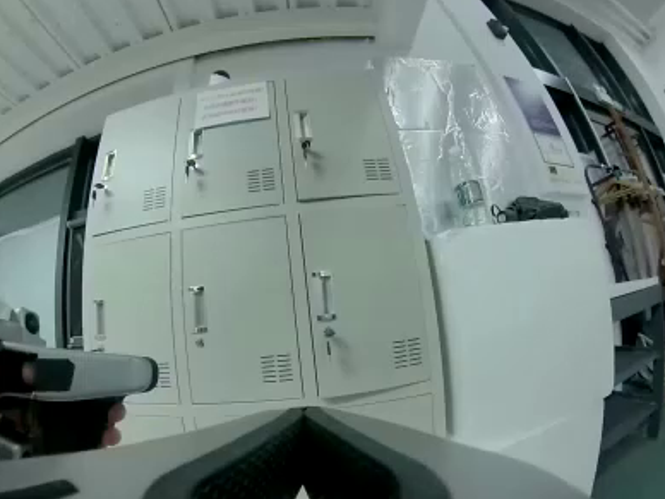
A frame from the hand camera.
Need to know how long the lockers at <245, 251> is before moving on. Reply in plain English.
Answer: around 40.8cm
the depth at the lockers at <245, 251>? Reply in plain English.
Answer: Approximately 58.1cm.
